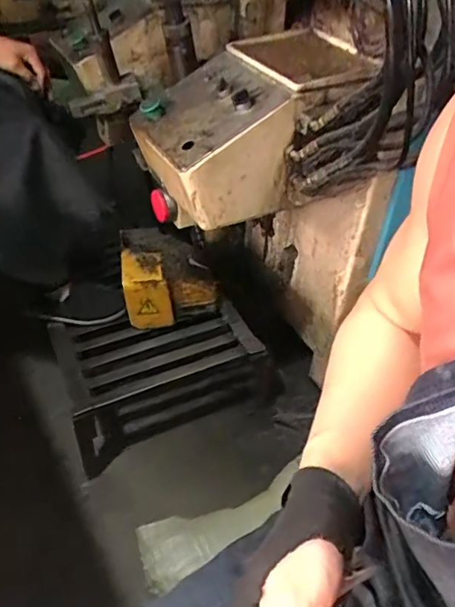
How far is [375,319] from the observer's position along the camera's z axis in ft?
1.549

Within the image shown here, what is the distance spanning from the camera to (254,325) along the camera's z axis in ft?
4.679

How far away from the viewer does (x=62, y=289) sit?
127.4 cm

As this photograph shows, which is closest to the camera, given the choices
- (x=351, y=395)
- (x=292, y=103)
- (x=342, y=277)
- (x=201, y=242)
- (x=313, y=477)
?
(x=313, y=477)

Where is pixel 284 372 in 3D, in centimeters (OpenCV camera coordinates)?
(15.5, 18.8, 143.0)

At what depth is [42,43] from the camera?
1.541 meters

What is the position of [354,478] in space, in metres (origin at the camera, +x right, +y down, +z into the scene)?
(0.089, 0.123, 0.366)

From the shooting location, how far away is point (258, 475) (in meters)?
1.356

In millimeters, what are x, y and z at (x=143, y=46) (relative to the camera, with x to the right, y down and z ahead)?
(-201, -613, 1254)

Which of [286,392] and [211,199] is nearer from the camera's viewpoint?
[211,199]

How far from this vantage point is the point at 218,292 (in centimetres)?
130.3

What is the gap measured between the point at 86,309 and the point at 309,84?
771 mm

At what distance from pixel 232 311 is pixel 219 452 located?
14.84 inches

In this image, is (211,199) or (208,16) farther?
(208,16)

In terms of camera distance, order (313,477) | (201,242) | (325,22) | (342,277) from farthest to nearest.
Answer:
(201,242), (342,277), (325,22), (313,477)

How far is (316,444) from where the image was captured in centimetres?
38.4

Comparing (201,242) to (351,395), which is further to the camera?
(201,242)

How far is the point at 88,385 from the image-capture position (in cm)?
117.7

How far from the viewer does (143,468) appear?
4.323 ft

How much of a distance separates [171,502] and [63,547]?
0.883 feet

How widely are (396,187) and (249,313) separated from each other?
52.0 centimetres

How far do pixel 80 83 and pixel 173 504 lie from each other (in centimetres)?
103.3

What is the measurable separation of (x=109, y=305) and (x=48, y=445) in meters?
0.381
